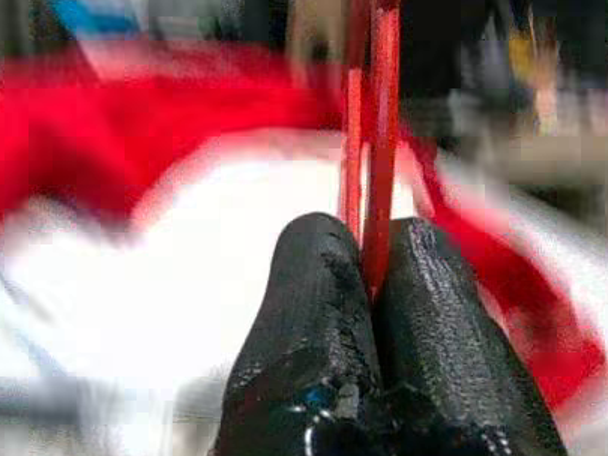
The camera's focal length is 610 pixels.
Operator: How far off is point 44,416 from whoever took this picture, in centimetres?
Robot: I'd say 24.9 centimetres.
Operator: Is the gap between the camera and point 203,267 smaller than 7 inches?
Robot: no
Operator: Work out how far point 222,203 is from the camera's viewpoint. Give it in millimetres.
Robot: That's 316 millimetres.
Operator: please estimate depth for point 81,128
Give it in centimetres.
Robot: I'd estimate 33.2 centimetres.
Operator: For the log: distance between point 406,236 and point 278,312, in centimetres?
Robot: My estimate is 2.4 centimetres.
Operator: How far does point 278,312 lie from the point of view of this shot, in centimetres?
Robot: 6.9 centimetres from the camera.
